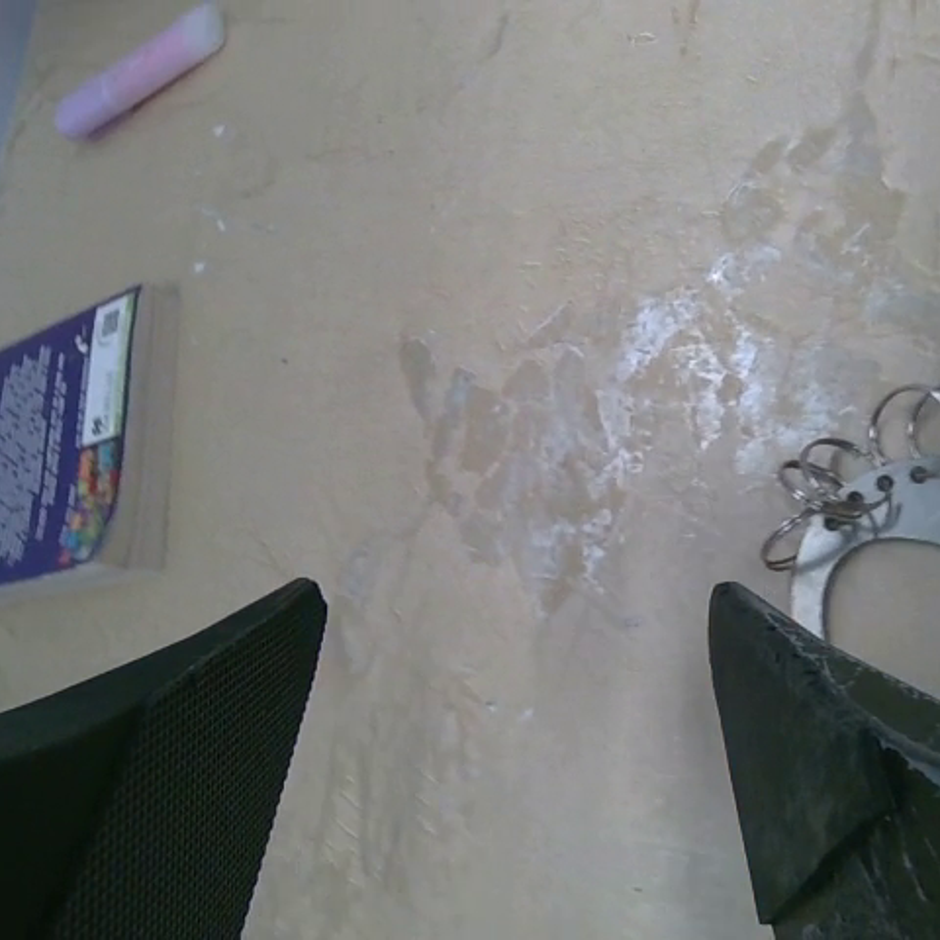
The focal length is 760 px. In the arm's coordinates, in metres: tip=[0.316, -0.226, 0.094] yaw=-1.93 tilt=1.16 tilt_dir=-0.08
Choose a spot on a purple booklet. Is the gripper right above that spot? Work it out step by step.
Purple booklet: pixel (40, 461)
Going straight down, the gripper lands at: (672, 625)
Error right in the image: about -0.293 m
Error up in the image: about 0.081 m
Image right, in the arm's axes = (cos(yaw), sin(yaw)) = (cos(-1.93), sin(-1.93)) = (-0.352, -0.936)
Image up, in the arm's axes = (-sin(yaw), cos(yaw)) = (0.936, -0.352)
Move = error right * image right + error up * image up = -0.293 * (-0.352, -0.936) + 0.081 * (0.936, -0.352) = (0.179, 0.246) m
New position = tip + move = (0.316, -0.226) + (0.179, 0.246) = (0.495, 0.020) m
Distance to move = sqrt(0.179^2 + 0.246^2) = 0.304 m
Lined up (within 0.02 m)? 0.304 >= 0.02, so no
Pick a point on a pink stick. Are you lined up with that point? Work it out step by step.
Pink stick: pixel (141, 69)
Going straight down, the gripper lands at: (672, 625)
Error right in the image: about -0.266 m
Error up in the image: about 0.287 m
Image right, in the arm's axes = (cos(yaw), sin(yaw)) = (cos(-1.93), sin(-1.93)) = (-0.352, -0.936)
Image up, in the arm's axes = (-sin(yaw), cos(yaw)) = (0.936, -0.352)
Move = error right * image right + error up * image up = -0.266 * (-0.352, -0.936) + 0.287 * (0.936, -0.352) = (0.362, 0.148) m
New position = tip + move = (0.316, -0.226) + (0.362, 0.148) = (0.678, -0.078) m
Distance to move = sqrt(0.362^2 + 0.148^2) = 0.391 m
Lined up (within 0.02 m)? 0.391 >= 0.02, so no
